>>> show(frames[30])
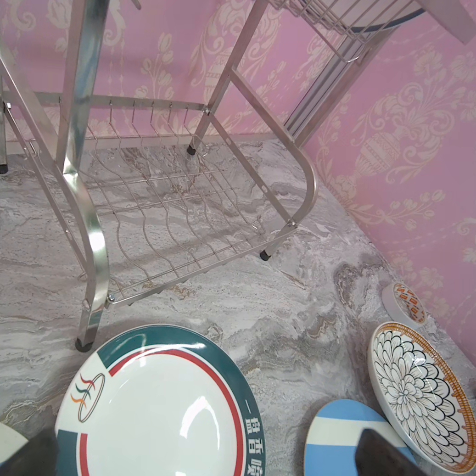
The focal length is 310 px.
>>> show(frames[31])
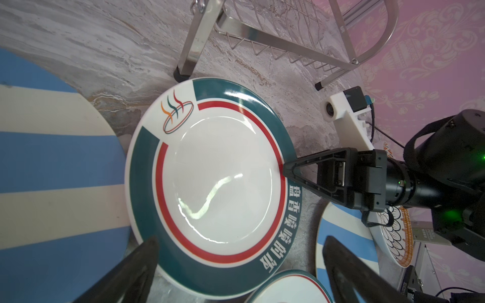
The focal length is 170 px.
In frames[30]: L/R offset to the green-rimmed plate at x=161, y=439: left: 1.6 in
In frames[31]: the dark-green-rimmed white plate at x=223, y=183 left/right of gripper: left
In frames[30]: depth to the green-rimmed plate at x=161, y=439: 11.7 in
